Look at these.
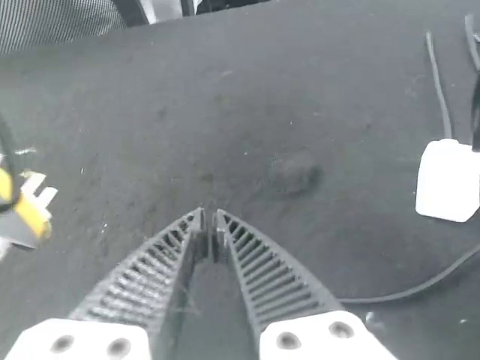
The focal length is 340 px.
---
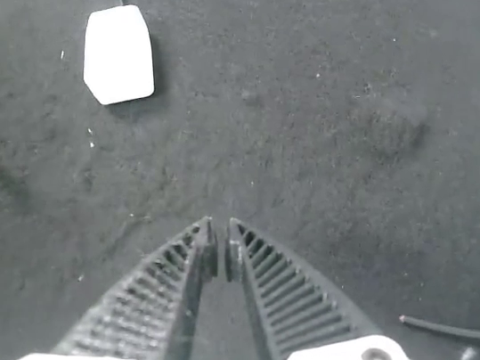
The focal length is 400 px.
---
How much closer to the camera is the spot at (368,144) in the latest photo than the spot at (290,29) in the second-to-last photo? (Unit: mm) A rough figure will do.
150 mm.
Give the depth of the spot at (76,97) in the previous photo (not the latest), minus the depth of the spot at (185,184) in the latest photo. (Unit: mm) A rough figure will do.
164 mm.
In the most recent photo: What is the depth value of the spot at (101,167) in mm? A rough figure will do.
About 204 mm.
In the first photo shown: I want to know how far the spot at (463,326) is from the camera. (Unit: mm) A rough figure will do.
About 180 mm.
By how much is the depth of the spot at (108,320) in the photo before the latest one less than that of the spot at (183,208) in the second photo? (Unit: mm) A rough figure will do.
111 mm.
